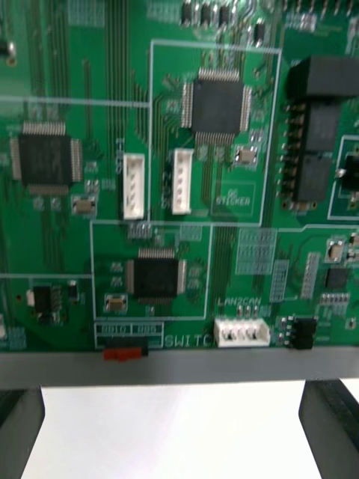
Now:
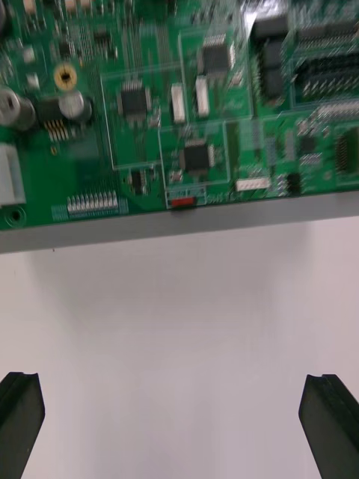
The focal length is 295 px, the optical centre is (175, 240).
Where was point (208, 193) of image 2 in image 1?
[168, 332]
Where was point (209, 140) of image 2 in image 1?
[183, 251]
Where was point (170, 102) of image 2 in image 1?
[119, 173]
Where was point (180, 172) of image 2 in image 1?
[124, 297]
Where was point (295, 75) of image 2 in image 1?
[348, 167]
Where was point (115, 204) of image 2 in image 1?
[2, 335]
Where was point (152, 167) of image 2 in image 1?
[75, 283]
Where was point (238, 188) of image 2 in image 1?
[218, 330]
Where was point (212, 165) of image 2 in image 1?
[181, 292]
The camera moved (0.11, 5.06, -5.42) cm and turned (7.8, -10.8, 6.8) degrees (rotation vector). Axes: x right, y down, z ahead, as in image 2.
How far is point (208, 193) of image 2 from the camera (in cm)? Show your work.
Same point in image 1: (168, 332)
Lens distortion: small
With the camera's turn undone = (168, 332) rotated by (-7.8, 10.8, -6.8) degrees = (240, 377)
Parallax in y = 377 − 193 = 184 px
Pixels from centre = 377 − 240 = 137 px
Depth = (focal length × move down − pixels from centre × move ahead) / parallax = (295 × 5.06 − 137 × (-5.42)) / 184 = (1492.7 − (-742.54)) / 184 = 2235.24 / 184 = 12.1 cm
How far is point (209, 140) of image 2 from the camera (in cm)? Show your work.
Same point in image 1: (183, 251)
Lens distortion: small
With the camera's turn undone = (183, 251) rotated by (-7.8, 10.8, -6.8) degrees = (244, 288)
Parallax in y = 288 − 140 = 148 px
Pixels from centre = 288 − 240 = 48 px
Depth = (focal length × move down − pixels from centre × move ahead) / parallax = (295 × 5.06 − 48 × (-5.42)) / 148 = (1492.7 − (-260.16)) / 148 = 1752.86 / 148 = 11.8 cm
